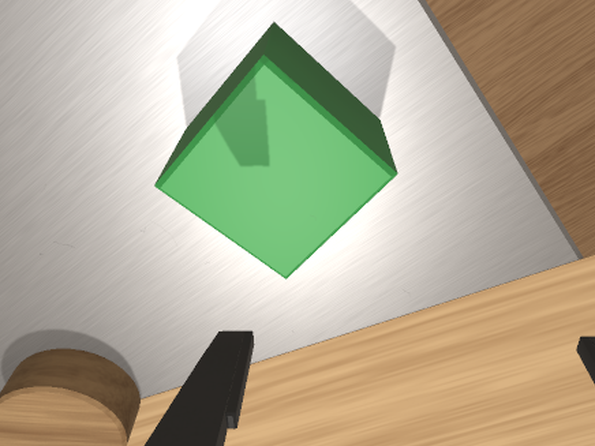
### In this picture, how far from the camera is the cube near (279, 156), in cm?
Approx. 14.0 cm

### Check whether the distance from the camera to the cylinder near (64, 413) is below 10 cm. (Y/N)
N

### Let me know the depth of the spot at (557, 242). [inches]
Approx. 8.0 in

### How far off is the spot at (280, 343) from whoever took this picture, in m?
Approx. 0.232 m

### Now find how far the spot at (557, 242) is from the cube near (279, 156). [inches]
Approx. 4.9 in

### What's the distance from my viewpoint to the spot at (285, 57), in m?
Approx. 0.144 m

